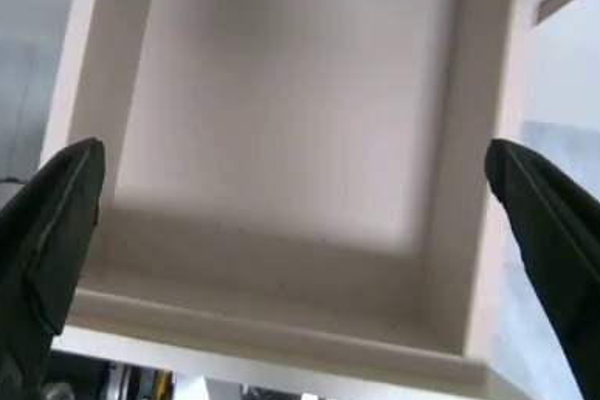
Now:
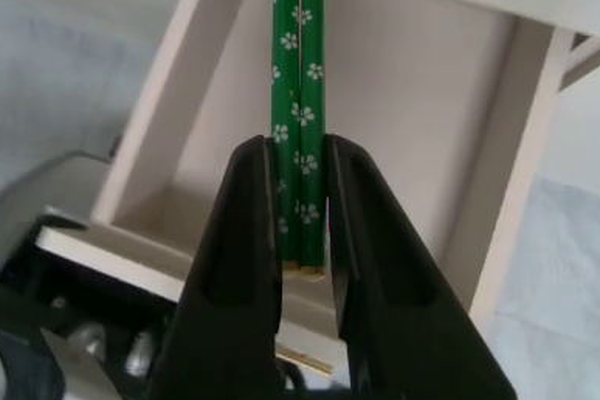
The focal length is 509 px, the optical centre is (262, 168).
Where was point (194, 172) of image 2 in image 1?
[134, 187]
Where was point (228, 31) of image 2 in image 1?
[144, 17]
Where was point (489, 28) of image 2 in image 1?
out of view
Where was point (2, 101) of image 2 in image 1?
out of view
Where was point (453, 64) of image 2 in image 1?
[403, 15]
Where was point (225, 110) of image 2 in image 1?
[157, 109]
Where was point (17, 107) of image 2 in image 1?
out of view
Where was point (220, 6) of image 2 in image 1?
out of view
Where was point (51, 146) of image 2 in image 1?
out of view
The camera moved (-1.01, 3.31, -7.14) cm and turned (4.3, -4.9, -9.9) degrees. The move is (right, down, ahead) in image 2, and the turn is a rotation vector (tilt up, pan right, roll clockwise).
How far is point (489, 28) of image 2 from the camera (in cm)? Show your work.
Match in image 1: out of view, so can't triangulate
Depth by eye ~ 58.1 cm
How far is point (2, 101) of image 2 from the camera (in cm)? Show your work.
Match in image 1: out of view, so can't triangulate
Depth by eye ~ 104.1 cm
